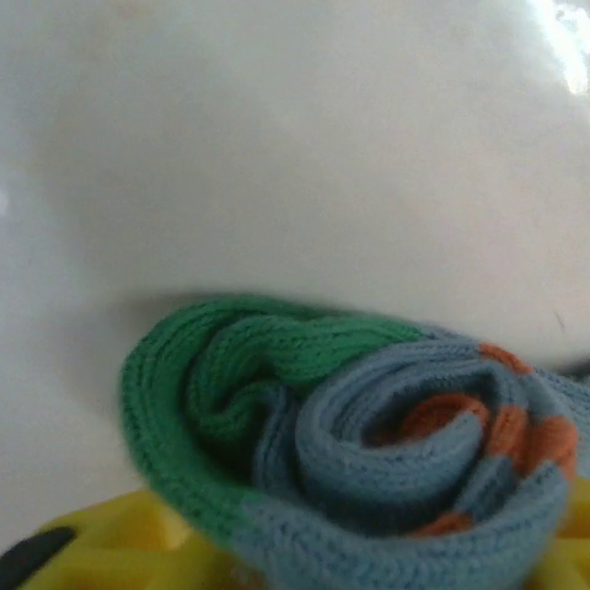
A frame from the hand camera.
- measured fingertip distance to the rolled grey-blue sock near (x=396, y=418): 2.5 cm
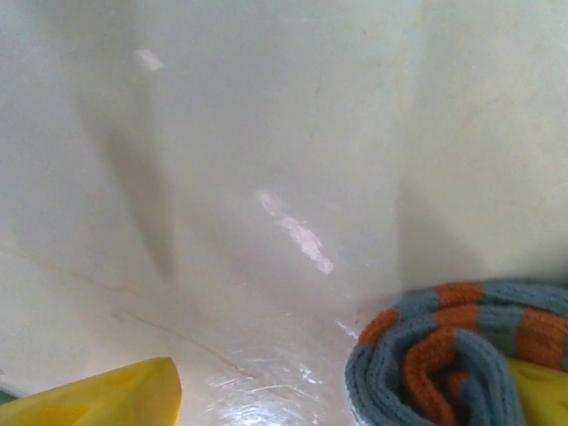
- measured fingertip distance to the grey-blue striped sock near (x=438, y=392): 2.7 cm
